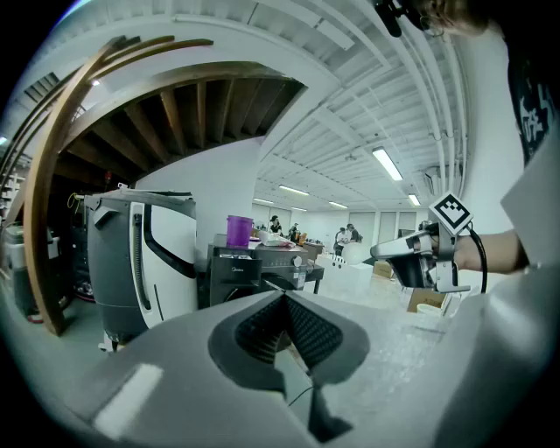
distance from camera to the spot at x=280, y=213 - 5.5 meters
3D dist the spot at x=282, y=154 to the spot at x=369, y=267 - 3.3 meters
the spot at x=271, y=203 z-depth - 5.1 meters
true distance the spot at x=271, y=203 to the spot at x=280, y=213 - 0.6 meters
the spot at x=322, y=107 camera distance - 1.1 meters
depth reading for the spot at x=282, y=154 - 2.8 meters
